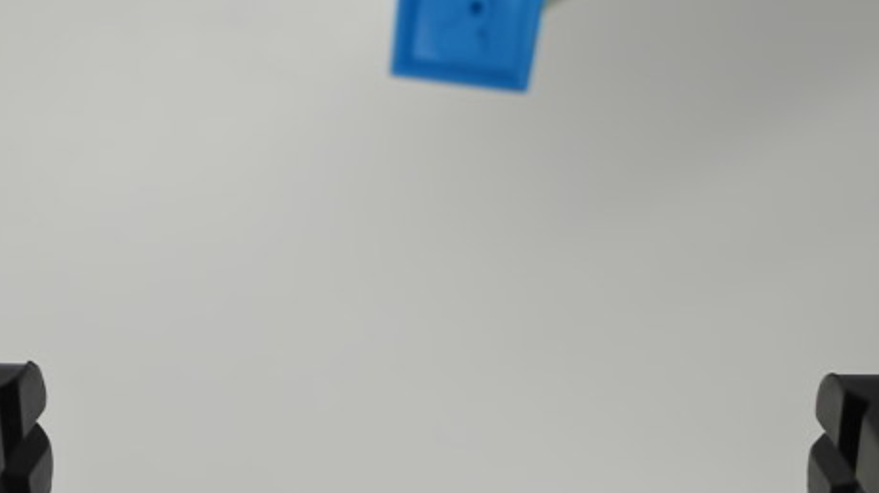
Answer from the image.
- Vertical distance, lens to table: 45.7 cm
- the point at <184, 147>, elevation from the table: 0.0 cm
